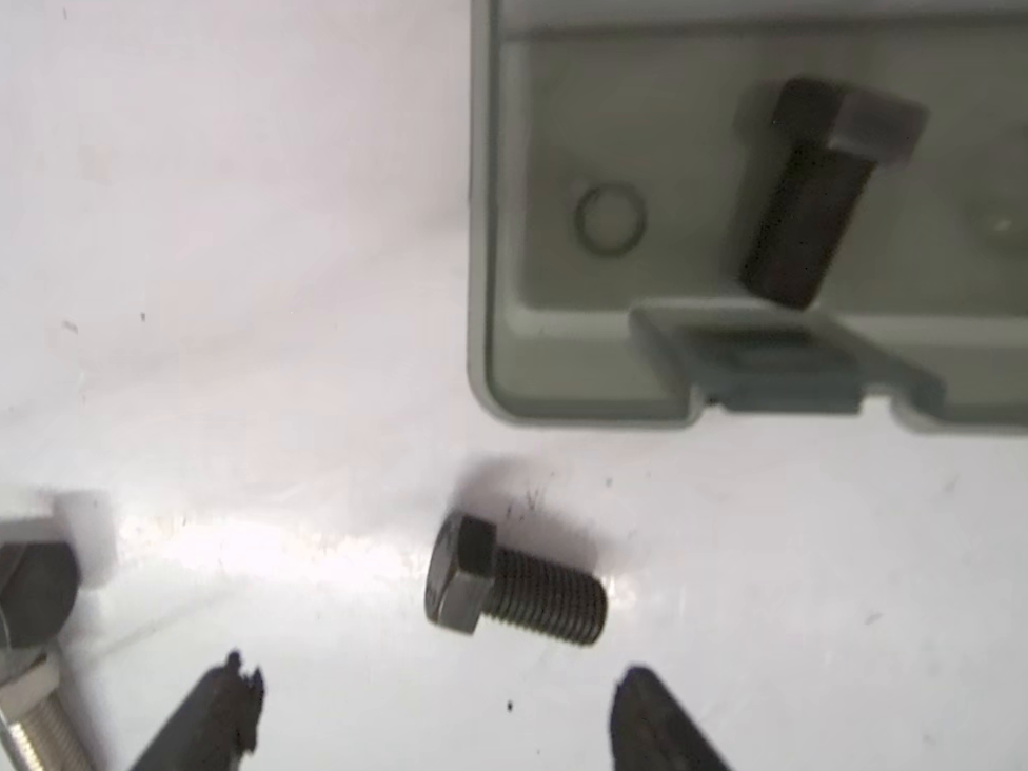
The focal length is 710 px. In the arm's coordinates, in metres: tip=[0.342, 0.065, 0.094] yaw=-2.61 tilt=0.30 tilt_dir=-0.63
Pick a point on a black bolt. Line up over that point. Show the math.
Black bolt: at (10, 591)
Going straight down, the gripper lands at: (457, 460)
Gap right in the picture ≈ -0.107 m
Gap up in the picture ≈ -0.029 m
Picture right, in the arm's axes = (cos(yaw), sin(yaw)) = (cos(-2.61), sin(-2.61)) = (-0.862, -0.507)
Picture up, in the arm's axes = (-sin(yaw), cos(yaw)) = (0.507, -0.862)
Move = gap right · picture right + gap up · picture up = -0.107 · (-0.862, -0.507) + (-0.029) · (0.507, -0.862) = (0.078, 0.079) m
Target = tip + move = (0.342, 0.065) + (0.078, 0.079) = (0.420, 0.144) m
Length of the move = √(0.078² + 0.079²) = 0.111 m
Already lined up (within 0.02 m)? 0.111 ≥ 0.02, so no
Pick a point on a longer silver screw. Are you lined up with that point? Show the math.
Longer silver screw: at (2, 700)
Going straight down, the gripper lands at: (457, 460)
Gap right in the picture ≈ -0.112 m
Gap up in the picture ≈ -0.057 m
Picture right, in the arm's axes = (cos(yaw), sin(yaw)) = (cos(-2.61), sin(-2.61)) = (-0.862, -0.507)
Picture up, in the arm's axes = (-sin(yaw), cos(yaw)) = (0.507, -0.862)
Move = gap right · picture right + gap up · picture up = -0.112 · (-0.862, -0.507) + (-0.057) · (0.507, -0.862) = (0.068, 0.106) m
Target = tip + move = (0.342, 0.065) + (0.068, 0.106) = (0.410, 0.171) m
Length of the move = √(0.068² + 0.106²) = 0.126 m
Lined up (within 0.02 m)? 0.126 ≥ 0.02, so no
